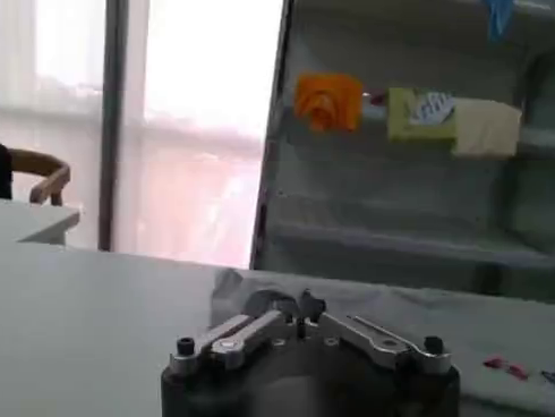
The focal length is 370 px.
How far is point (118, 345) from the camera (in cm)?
34.7
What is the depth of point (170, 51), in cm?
156.3
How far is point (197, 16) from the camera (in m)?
1.522
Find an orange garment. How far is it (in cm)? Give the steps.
Position in the image: (327, 100)
Edges: (295, 102), (360, 102)
Apparent size = 360 - 295 = 65 px
Physical size ≈ 17.6 cm
Distance = focal length · physical size / apparent size = 370 · 17.6 / 65 = 100.2 cm
